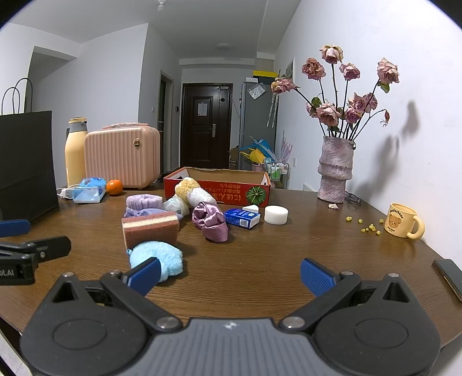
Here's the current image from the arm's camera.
- Hey, how wide's the white round sponge @ [275, 214]?
1: 57 mm
2: 31 mm
3: 199 mm
4: 107 mm
- 1
- Estimate the distance that separates the pink vase @ [335, 161] and the pink ribbed case @ [124, 151].
1: 756 mm
2: 1503 mm
- 1
- Please tell me whether the white round sponge @ [275, 214] or the pink ribbed case is farther from the camera.
1: the white round sponge
2: the pink ribbed case
- 2
